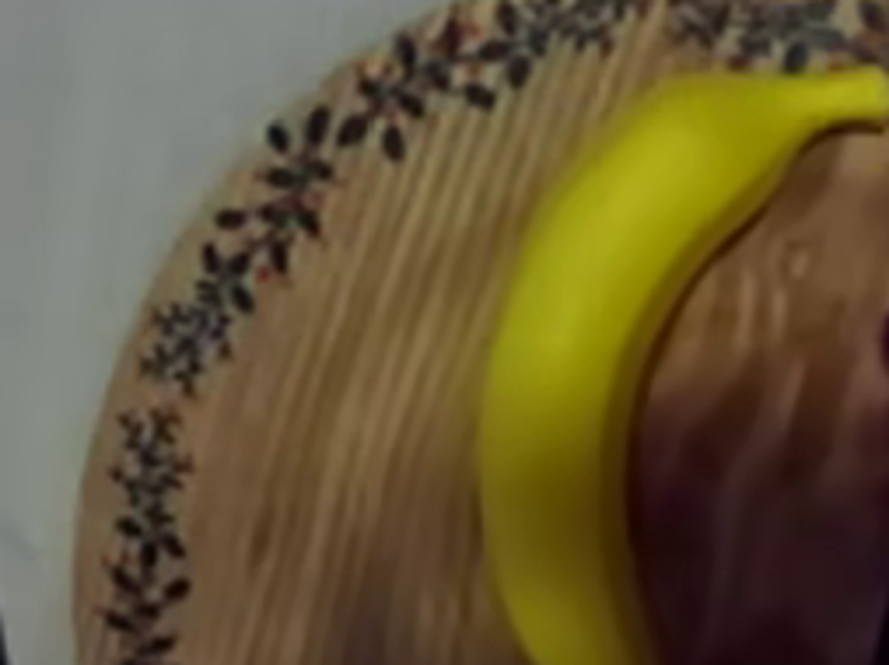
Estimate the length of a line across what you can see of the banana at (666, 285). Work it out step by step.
True size: about 13.4 cm
Edges: (529, 659), (744, 75)
Size in the image = sqrt((744 - 529)^2 + (659 - 75)^2) = 622 px
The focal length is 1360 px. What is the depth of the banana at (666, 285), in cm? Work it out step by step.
Depth = focal length * true size / size in the image = 1360 * 13.4 / 622 = 29.3 cm
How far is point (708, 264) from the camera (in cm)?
30.7
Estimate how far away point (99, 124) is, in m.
0.357
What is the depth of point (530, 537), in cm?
28.3
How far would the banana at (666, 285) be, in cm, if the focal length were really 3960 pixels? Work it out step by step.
Depth = focal length * true size / size in the image = 3960 * 13.4 / 622 = 85.3 cm
